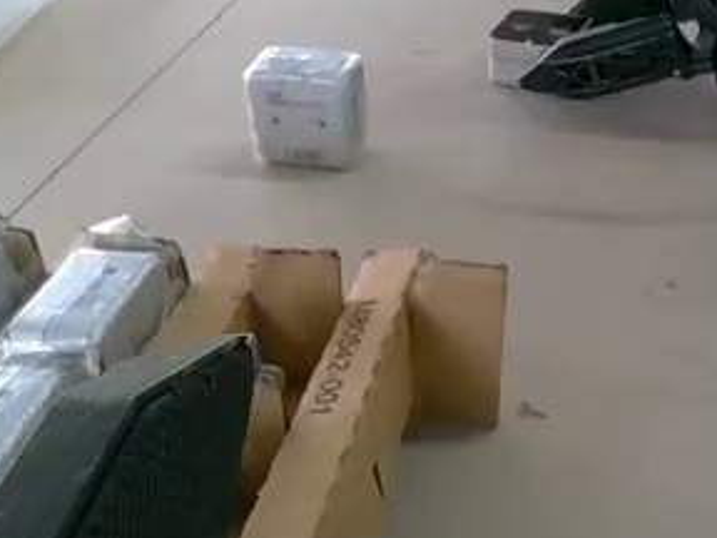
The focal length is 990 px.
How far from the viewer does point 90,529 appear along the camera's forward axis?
0.068 meters

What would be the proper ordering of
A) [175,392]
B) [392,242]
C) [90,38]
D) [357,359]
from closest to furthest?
[175,392] → [357,359] → [392,242] → [90,38]

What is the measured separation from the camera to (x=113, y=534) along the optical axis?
0.071m

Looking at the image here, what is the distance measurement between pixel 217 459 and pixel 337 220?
0.267m

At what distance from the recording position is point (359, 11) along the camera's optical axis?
0.514 metres

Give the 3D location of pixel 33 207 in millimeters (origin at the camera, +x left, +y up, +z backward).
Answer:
(120, 22, -388)

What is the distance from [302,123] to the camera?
37.9 cm

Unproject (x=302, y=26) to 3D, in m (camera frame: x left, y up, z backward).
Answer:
(0.026, 0.122, -0.505)

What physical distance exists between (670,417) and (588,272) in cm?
7.1

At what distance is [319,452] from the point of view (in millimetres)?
214

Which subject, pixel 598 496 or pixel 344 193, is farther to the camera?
pixel 344 193

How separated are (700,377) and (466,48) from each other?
0.792ft

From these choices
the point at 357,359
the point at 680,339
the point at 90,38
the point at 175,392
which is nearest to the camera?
the point at 175,392

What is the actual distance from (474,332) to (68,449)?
185 millimetres

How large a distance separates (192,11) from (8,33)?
91 mm

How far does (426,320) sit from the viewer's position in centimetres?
25.3

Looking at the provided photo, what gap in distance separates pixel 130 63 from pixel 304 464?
0.324 m

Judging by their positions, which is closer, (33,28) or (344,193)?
(344,193)

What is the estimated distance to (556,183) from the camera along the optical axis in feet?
1.195

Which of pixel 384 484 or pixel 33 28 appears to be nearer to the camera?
pixel 384 484

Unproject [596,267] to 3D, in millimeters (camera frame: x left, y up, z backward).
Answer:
(-79, 0, -320)

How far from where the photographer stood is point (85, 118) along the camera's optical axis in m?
0.446

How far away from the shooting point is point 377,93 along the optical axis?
436 mm
